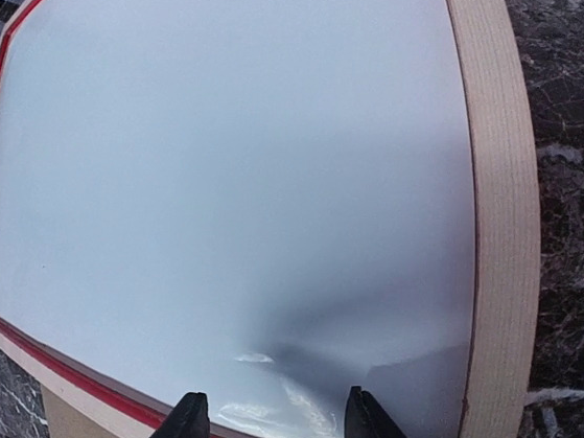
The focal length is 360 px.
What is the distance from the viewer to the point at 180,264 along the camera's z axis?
13.3cm

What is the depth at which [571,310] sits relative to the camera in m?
0.078

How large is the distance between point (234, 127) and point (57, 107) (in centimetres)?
15.4

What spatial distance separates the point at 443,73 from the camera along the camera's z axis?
9.1 cm

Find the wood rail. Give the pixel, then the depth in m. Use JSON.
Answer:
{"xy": [499, 185], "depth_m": 0.079}

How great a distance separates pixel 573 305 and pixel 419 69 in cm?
8.1

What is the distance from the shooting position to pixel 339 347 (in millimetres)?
102

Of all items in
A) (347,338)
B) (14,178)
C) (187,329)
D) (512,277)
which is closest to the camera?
(512,277)

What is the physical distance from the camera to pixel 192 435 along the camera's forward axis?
77 mm

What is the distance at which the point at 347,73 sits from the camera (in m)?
0.106

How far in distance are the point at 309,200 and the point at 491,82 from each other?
64 millimetres

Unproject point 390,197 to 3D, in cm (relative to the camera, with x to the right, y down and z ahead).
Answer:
(2.8, -0.6, 9.8)

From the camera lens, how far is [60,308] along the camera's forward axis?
0.176 m

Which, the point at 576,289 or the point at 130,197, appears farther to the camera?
the point at 130,197

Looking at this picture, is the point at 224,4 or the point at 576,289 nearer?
the point at 576,289

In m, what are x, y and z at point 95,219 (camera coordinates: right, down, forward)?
(-0.098, 0.000, 0.161)

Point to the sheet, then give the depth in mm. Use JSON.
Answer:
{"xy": [265, 364], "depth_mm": 113}

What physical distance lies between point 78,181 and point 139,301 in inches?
3.18

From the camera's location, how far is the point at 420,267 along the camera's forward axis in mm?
93
